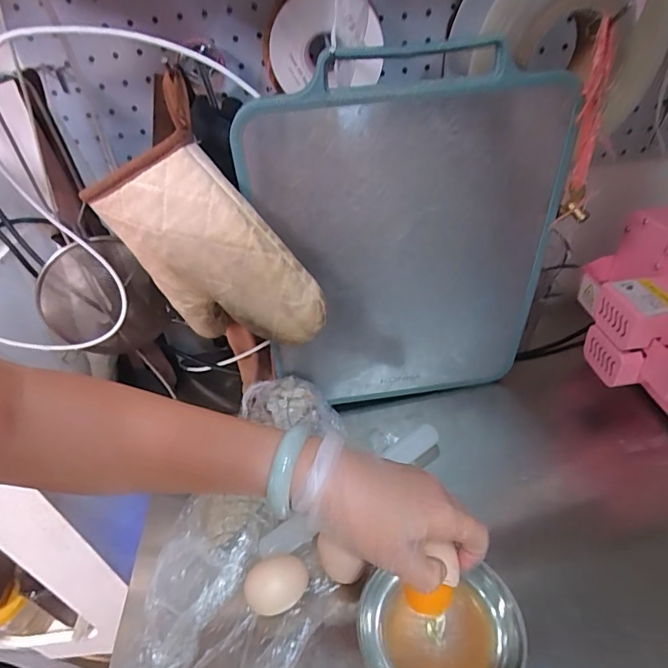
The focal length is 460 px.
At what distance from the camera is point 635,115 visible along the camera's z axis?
53.3cm

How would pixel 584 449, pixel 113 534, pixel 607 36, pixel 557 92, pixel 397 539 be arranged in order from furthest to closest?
1. pixel 113 534
2. pixel 584 449
3. pixel 557 92
4. pixel 607 36
5. pixel 397 539

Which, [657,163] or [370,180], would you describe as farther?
[657,163]

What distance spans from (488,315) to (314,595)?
327mm

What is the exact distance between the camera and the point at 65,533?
22.26 inches

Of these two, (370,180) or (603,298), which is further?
(603,298)

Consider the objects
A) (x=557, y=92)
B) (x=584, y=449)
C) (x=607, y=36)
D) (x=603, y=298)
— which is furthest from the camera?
(x=584, y=449)

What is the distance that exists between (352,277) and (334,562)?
0.259 metres

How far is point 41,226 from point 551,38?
62.7 cm

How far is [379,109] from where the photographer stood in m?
0.347

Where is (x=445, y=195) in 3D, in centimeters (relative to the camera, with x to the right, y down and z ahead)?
(9.7, -12.1, 40.0)

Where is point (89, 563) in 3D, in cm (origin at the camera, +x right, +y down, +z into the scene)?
(-32.6, 30.7, 61.0)

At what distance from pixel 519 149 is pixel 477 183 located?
0.135ft

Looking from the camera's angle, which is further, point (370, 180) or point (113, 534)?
point (113, 534)

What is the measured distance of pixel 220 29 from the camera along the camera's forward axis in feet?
1.509

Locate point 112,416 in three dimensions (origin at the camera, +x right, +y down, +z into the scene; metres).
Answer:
(-0.139, 0.052, 0.286)

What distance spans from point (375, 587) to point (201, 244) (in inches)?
11.42

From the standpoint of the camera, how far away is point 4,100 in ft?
1.368

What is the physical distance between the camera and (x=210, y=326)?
1.496 ft

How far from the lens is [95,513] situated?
0.607 m

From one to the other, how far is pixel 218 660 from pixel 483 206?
1.463 ft

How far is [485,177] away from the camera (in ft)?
1.292

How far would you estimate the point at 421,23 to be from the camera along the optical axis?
1.500 ft
